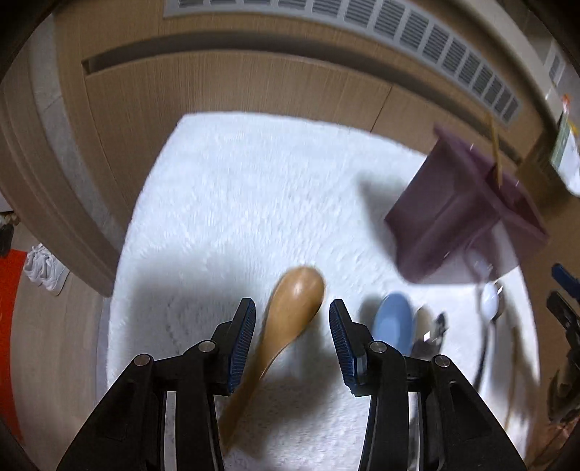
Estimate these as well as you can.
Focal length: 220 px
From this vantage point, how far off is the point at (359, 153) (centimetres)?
approximately 25.6 centimetres
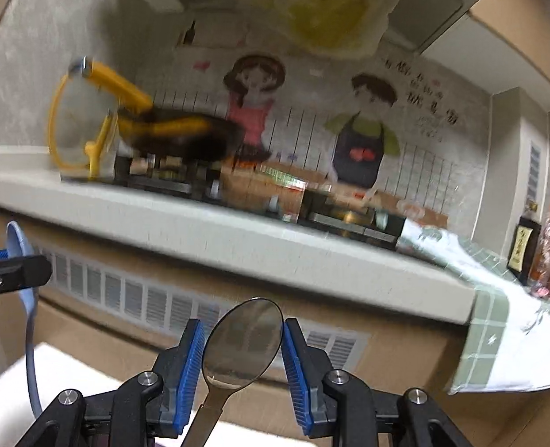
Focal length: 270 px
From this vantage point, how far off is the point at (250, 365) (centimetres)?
approximately 11.4 centimetres
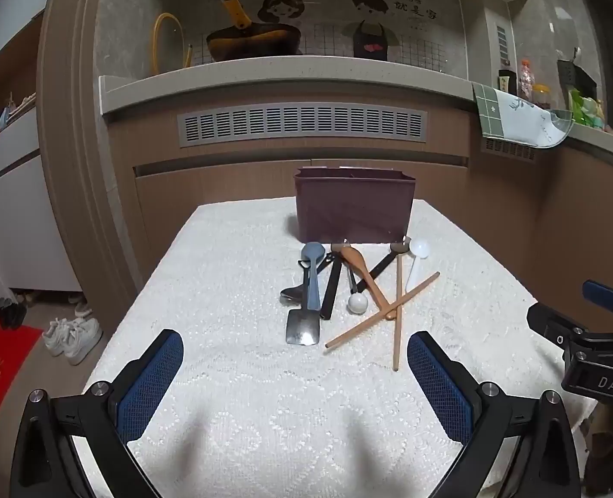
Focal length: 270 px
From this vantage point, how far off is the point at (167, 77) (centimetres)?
approximately 43.1 centimetres
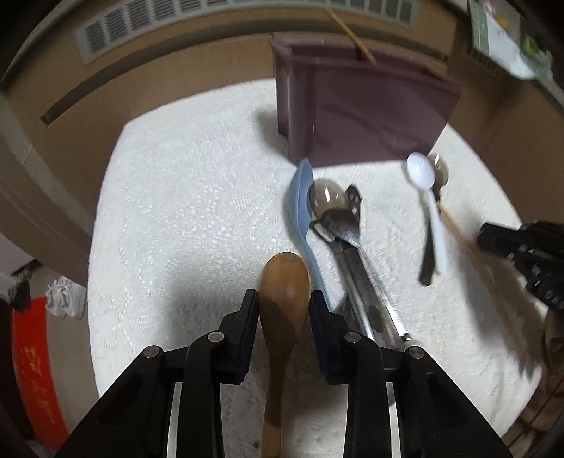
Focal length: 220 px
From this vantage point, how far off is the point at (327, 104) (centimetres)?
approximately 13.4 centimetres
